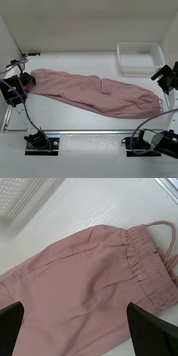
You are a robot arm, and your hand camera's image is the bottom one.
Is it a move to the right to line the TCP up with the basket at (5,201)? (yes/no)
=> No
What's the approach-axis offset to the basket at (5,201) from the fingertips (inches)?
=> Around 11.6 in to go.
